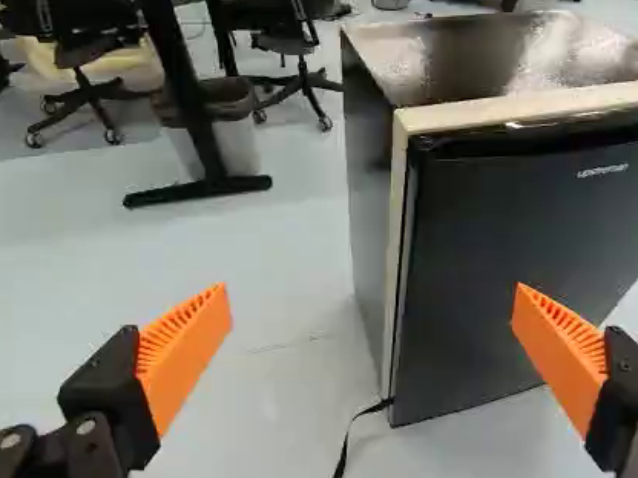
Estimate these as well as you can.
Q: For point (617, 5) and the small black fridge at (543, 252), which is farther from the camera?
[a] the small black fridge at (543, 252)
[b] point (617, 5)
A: [b] point (617, 5)
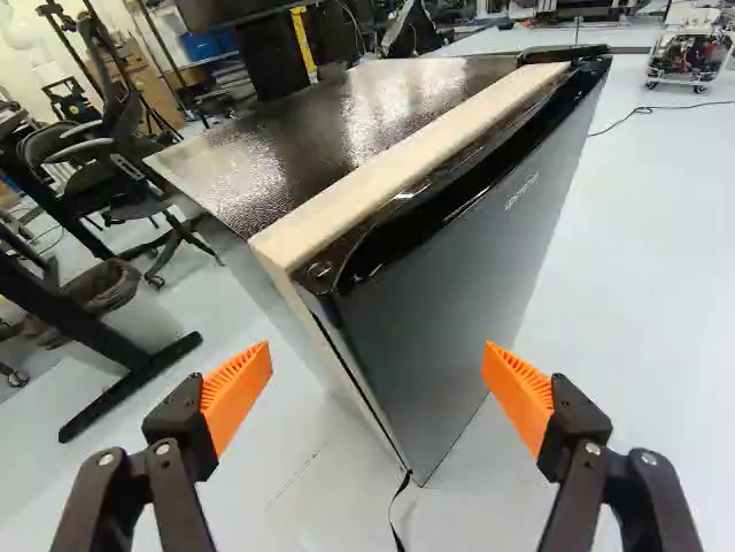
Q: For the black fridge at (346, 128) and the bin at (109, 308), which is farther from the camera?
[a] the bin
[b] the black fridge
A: [a] the bin
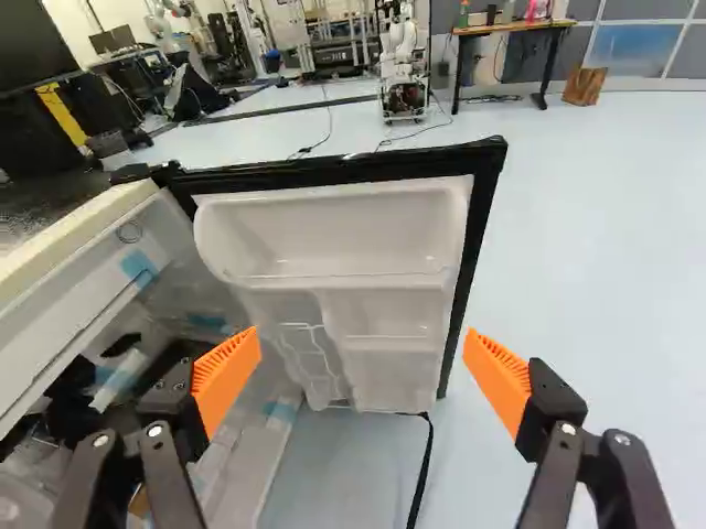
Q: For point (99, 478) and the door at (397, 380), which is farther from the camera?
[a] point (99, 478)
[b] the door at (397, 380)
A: [b] the door at (397, 380)
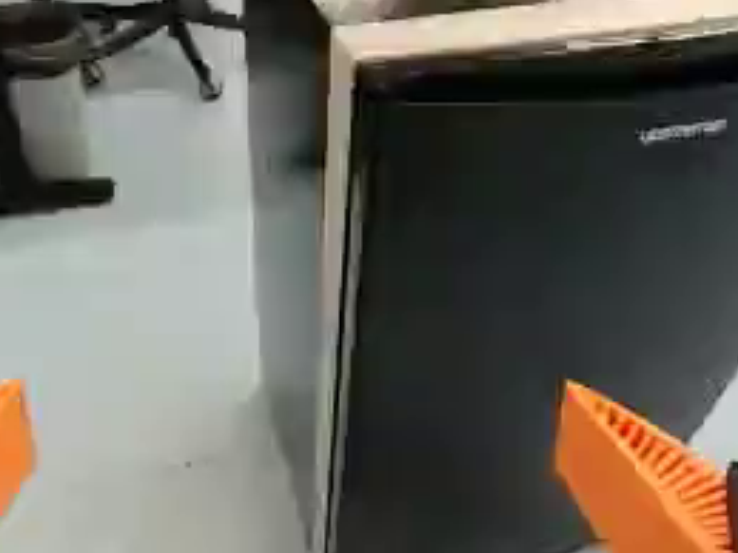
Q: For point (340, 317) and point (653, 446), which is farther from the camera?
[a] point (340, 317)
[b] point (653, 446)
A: [a] point (340, 317)
